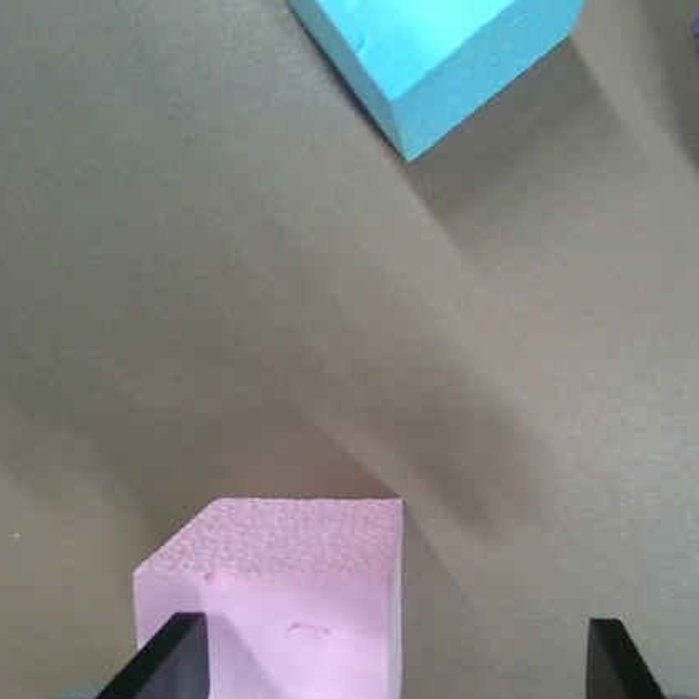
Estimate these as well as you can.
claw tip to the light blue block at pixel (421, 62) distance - 13.6 cm
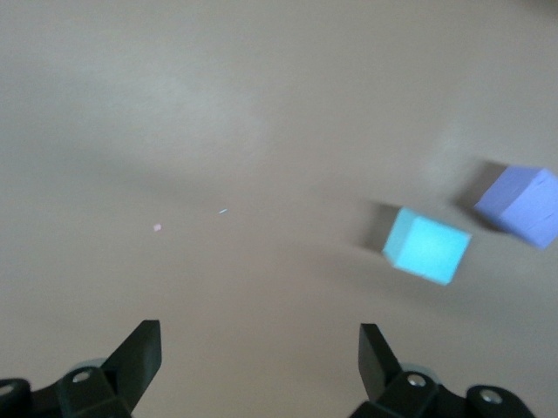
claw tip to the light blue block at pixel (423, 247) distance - 25.4 cm
